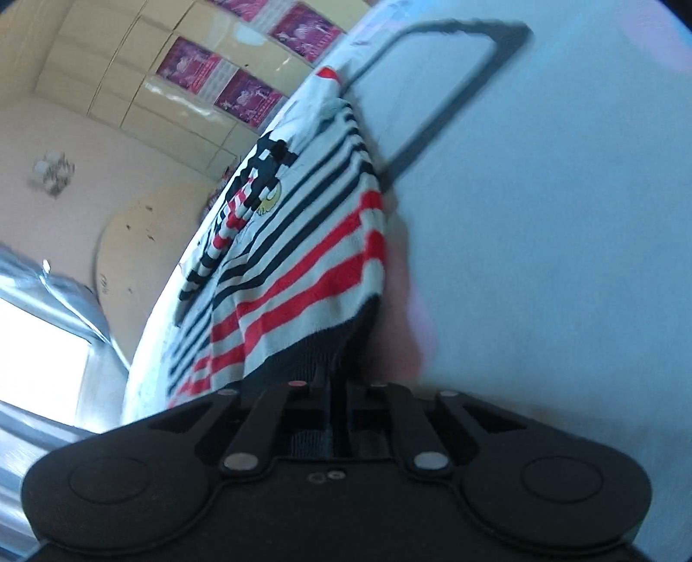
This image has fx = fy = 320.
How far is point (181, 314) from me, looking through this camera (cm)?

49.9

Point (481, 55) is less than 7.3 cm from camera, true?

no

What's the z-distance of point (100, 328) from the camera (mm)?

1145

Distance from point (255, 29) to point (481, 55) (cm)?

267.4

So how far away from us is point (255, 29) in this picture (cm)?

183.0

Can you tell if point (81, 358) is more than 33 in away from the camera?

yes

